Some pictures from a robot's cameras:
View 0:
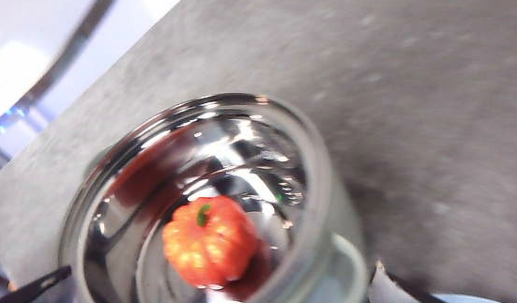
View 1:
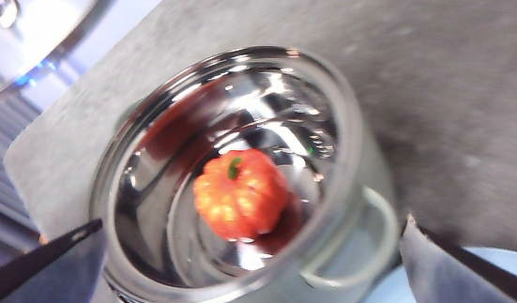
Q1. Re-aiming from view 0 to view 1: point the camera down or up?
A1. down

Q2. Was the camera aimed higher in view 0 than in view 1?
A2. yes

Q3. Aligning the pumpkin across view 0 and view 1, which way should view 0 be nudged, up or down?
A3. up

